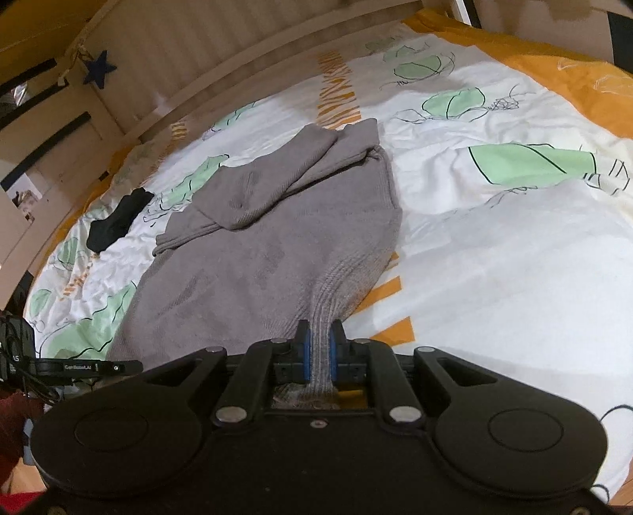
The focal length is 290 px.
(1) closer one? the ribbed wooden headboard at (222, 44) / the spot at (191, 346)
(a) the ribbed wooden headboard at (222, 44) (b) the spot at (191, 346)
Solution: (b) the spot at (191, 346)
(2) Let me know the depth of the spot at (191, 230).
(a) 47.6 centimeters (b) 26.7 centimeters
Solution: (a) 47.6 centimeters
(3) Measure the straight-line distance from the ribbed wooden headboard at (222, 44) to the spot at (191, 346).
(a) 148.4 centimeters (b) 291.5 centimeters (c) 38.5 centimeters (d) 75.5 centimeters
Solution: (a) 148.4 centimeters
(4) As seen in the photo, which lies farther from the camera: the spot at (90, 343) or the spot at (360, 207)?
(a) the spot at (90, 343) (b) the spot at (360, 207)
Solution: (a) the spot at (90, 343)
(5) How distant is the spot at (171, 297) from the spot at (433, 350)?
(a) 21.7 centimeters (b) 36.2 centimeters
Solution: (b) 36.2 centimeters
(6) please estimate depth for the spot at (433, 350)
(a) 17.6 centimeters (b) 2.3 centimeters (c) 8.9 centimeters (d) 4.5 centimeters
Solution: (c) 8.9 centimeters
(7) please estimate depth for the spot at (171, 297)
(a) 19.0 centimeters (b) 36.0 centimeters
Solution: (b) 36.0 centimeters
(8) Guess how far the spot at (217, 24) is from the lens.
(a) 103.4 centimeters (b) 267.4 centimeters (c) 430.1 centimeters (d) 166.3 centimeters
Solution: (a) 103.4 centimeters
